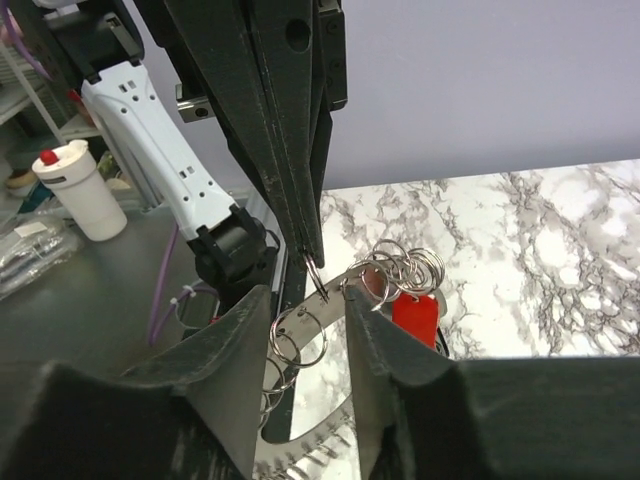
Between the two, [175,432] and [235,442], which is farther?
[235,442]

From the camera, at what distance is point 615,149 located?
69.1 cm

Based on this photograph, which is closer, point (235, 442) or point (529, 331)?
point (235, 442)

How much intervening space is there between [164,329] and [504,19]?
657mm

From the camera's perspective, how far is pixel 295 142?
135mm

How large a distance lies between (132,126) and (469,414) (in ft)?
1.496

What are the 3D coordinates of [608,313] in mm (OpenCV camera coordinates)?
(338, 84, 459)

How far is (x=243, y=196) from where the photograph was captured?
0.760 metres

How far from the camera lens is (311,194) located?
142 millimetres

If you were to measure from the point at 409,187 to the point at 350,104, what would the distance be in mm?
177

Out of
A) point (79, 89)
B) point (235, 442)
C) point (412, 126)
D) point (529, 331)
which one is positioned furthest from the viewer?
point (412, 126)

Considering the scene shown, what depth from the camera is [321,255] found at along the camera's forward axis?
5.93 inches

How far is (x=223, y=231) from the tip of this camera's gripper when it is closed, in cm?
33.0

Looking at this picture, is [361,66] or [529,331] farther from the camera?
[361,66]

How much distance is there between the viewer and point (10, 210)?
2212 millimetres

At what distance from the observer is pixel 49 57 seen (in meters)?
0.377

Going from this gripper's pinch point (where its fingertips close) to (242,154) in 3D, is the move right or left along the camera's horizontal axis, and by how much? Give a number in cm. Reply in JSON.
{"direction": "left", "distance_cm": 2.9}

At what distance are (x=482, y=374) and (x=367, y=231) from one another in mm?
605

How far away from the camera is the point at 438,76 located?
2.036 feet

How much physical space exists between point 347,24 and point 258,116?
1.732 feet

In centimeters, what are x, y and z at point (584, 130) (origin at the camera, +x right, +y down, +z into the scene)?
(45.3, -19.3, 67.1)

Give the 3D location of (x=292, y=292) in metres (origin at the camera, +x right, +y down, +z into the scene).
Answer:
(-0.043, 0.072, 0.564)

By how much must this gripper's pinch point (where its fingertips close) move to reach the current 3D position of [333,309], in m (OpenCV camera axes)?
(0.011, 0.008, 0.014)

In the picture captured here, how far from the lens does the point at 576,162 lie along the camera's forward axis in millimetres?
711

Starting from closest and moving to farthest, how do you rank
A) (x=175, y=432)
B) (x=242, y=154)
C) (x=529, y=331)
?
(x=175, y=432) → (x=242, y=154) → (x=529, y=331)

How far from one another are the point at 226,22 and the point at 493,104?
0.635 m

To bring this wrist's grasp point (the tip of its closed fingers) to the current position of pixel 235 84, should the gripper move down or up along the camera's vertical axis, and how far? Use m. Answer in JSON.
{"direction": "up", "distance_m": 0.070}
